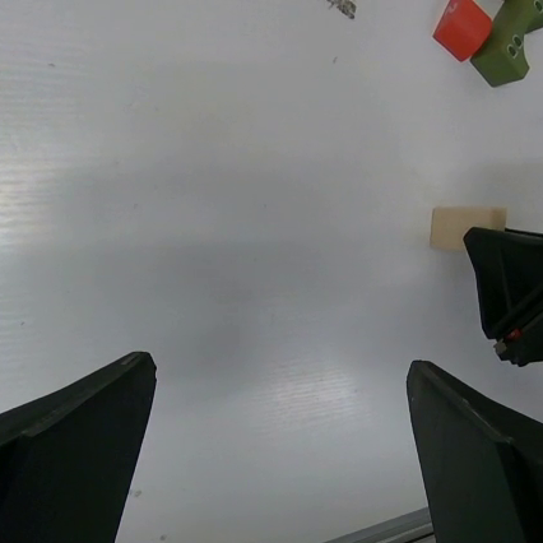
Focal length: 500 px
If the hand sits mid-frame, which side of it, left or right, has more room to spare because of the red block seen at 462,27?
Left.
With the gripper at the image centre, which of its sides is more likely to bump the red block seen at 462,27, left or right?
Right.
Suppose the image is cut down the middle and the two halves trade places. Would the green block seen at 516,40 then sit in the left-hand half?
Yes.
